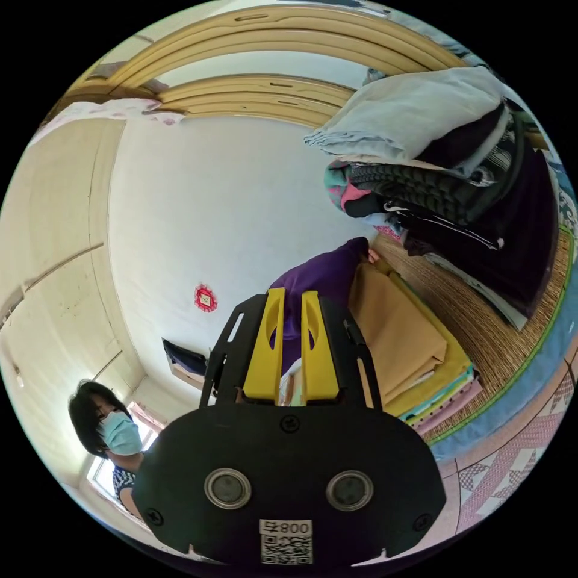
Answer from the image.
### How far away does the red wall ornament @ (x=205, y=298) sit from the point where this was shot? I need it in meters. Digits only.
1.598

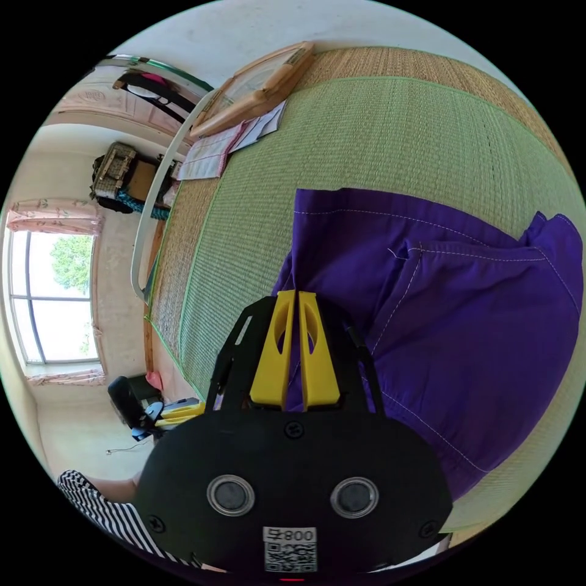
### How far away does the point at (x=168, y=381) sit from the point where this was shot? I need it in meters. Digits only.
2.186

